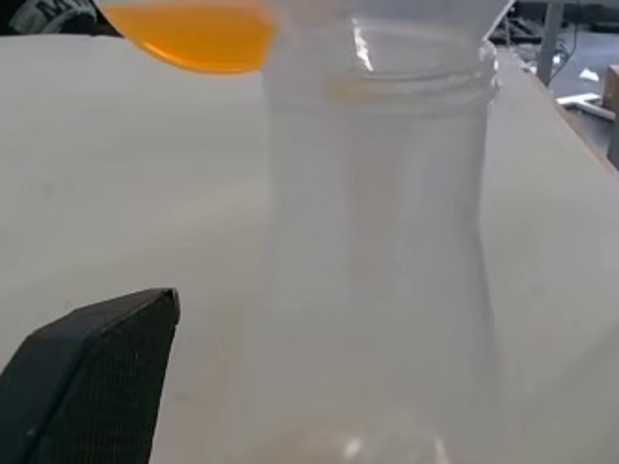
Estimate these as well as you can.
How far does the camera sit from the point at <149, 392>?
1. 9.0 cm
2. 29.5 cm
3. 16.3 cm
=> 1. 9.0 cm
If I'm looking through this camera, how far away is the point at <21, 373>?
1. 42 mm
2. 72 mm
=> 2. 72 mm
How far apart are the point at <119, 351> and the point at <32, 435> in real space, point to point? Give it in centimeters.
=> 1.9 cm.
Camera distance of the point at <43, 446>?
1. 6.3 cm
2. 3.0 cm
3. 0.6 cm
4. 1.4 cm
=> 1. 6.3 cm
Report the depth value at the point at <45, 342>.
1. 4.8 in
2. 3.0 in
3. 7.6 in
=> 2. 3.0 in
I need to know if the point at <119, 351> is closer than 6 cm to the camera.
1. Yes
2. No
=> 2. No
